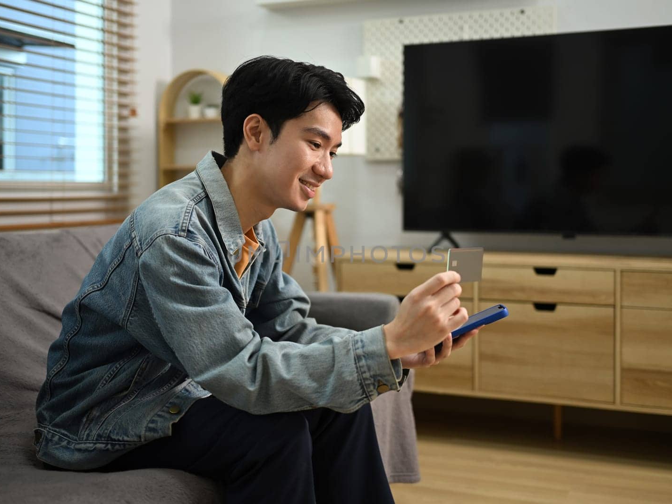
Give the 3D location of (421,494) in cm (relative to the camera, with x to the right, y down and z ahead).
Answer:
(26, 74, 223)

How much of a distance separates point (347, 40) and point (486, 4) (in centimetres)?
62

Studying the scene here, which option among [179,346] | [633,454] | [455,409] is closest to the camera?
[179,346]

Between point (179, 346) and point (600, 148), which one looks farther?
point (600, 148)

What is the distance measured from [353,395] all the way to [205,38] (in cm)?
280

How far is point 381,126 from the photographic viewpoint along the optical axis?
10.3ft

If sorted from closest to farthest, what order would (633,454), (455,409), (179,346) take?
(179,346), (633,454), (455,409)

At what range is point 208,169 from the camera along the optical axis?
4.39ft

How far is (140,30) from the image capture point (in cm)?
338

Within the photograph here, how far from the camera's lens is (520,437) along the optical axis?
9.15 feet

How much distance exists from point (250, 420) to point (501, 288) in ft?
5.36

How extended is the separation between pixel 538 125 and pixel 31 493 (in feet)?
7.23

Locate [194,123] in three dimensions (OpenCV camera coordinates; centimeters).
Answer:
(-69, -62, 355)

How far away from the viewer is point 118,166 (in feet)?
10.8

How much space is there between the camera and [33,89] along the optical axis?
2.78 m

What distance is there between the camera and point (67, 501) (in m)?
1.12

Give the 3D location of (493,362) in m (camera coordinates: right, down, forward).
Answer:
(0.57, 0.40, 2.66)

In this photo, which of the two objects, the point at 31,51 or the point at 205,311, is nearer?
the point at 205,311

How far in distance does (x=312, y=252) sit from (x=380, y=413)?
1.45m

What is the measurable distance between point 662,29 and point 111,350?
2.21 meters

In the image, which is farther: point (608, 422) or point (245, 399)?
point (608, 422)

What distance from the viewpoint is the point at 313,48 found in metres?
3.29

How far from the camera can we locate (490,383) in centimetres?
267
